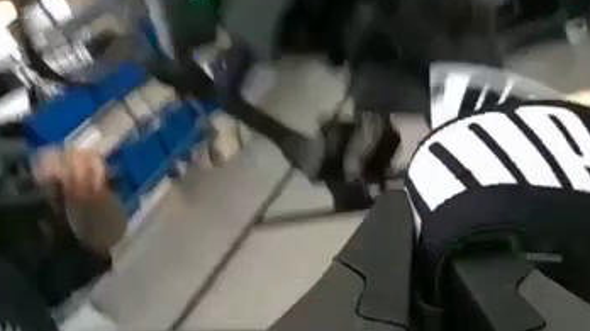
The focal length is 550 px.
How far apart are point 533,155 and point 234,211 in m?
3.216

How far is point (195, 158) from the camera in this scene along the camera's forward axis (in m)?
4.063

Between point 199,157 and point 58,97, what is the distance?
3.603 ft

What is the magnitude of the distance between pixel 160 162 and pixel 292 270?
64.98 inches

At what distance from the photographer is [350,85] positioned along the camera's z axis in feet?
0.906

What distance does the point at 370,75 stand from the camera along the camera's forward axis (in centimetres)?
26.8

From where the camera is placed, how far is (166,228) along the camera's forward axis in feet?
12.179

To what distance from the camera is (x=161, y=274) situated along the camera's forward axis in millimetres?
3211

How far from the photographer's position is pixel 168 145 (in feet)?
12.447

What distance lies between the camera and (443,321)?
8.3 cm

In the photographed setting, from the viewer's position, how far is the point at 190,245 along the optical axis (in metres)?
3.286

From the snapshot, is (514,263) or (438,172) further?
(438,172)

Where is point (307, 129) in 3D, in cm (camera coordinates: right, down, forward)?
(2.4, -6.0, 90.3)

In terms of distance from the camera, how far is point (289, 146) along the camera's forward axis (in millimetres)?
908

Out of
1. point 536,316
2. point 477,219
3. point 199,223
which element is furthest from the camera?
point 199,223

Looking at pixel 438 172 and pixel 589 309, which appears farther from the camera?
pixel 438 172

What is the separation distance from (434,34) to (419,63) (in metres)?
0.015

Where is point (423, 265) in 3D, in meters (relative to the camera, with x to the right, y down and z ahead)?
(0.021, 0.016, 0.089)

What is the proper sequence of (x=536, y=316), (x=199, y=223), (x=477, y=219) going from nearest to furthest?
(x=536, y=316)
(x=477, y=219)
(x=199, y=223)

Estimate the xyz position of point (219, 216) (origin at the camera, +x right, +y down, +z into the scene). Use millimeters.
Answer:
(-432, 295, 3370)

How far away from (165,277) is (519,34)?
2280 mm

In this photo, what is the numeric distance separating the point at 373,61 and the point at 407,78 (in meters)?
0.019

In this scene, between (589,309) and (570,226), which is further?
(570,226)
